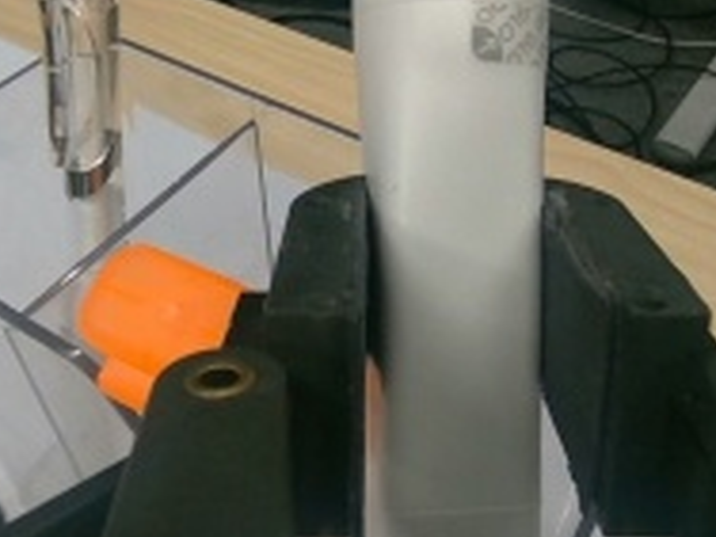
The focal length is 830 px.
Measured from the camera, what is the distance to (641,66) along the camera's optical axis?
1.388 m

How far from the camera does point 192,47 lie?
0.379 meters

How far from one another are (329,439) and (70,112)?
10.5 centimetres

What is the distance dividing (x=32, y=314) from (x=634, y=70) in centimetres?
140.0

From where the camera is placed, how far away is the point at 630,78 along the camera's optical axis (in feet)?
4.481

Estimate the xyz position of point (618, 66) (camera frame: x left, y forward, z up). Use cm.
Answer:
(-44.9, 138.8, 34.7)

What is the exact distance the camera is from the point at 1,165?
0.159 meters

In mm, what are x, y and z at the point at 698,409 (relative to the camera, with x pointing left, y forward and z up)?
(-29, 70, -12)

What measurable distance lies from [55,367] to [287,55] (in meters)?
0.275

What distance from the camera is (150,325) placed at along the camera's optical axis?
0.328 feet

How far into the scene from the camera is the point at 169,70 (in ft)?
0.519

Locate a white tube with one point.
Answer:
(451, 184)

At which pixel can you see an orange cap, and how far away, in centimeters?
(154,318), 10.0 centimeters

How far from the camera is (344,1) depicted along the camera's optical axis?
150.8 cm

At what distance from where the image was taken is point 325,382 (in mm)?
75
